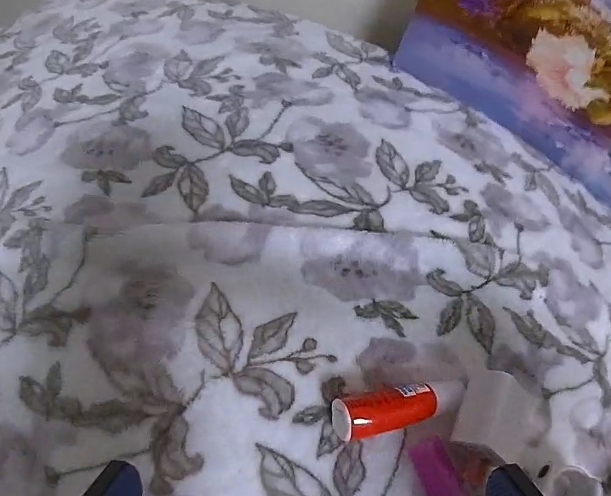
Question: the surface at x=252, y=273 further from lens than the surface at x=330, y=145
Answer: no

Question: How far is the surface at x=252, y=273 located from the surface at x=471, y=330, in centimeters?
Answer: It comes to 13.8 centimetres.

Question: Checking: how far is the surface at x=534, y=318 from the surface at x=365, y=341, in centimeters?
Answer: That's roughly 12.8 centimetres.

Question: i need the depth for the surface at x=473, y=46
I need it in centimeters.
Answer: About 34.4 centimetres from the camera.

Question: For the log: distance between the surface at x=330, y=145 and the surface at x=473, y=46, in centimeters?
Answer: I'd say 18.8 centimetres.

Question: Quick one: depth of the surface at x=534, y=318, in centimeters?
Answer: Roughly 25.3 centimetres from the viewpoint.

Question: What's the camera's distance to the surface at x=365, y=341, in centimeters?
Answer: Roughly 22.5 centimetres from the viewpoint.

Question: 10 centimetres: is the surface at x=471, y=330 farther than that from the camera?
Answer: yes

